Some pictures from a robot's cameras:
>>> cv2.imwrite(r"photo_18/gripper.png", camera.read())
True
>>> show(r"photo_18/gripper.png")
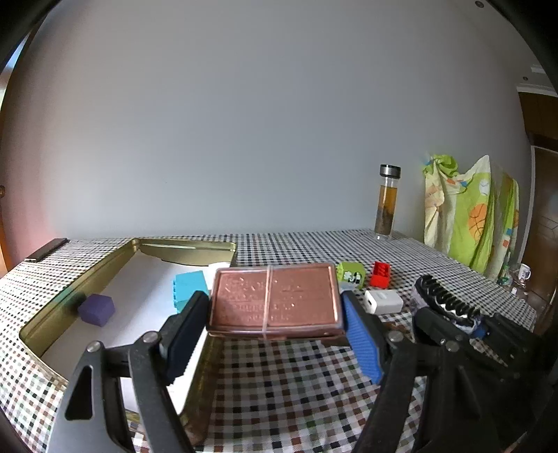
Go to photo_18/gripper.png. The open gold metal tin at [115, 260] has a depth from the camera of 0.267 meters.
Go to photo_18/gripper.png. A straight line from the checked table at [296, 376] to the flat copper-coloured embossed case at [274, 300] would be 0.109 meters long.
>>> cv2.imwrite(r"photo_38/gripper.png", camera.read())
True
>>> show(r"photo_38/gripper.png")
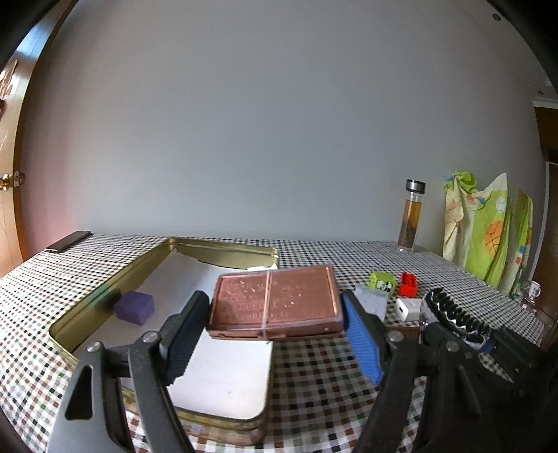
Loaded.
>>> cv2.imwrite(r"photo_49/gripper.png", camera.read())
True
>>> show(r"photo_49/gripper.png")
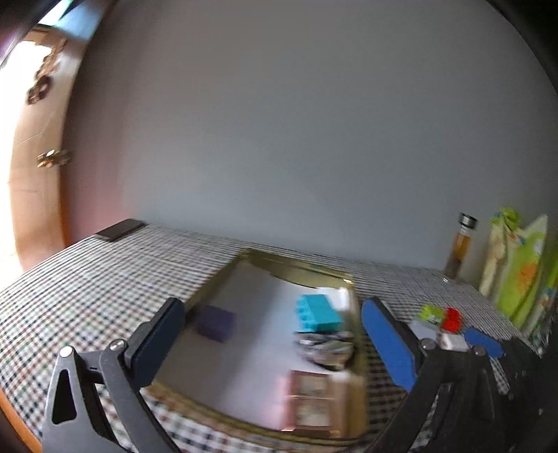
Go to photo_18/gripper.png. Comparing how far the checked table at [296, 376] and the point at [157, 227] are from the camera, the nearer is the checked table at [296, 376].
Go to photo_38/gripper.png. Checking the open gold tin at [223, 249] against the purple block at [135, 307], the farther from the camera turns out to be the open gold tin.
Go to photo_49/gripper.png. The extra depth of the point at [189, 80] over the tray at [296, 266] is 0.084 meters.
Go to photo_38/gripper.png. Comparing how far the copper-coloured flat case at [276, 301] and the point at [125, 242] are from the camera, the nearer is the copper-coloured flat case at [276, 301].
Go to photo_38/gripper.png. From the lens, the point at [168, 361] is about 0.061 meters away.
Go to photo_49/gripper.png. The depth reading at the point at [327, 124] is 0.476 meters.
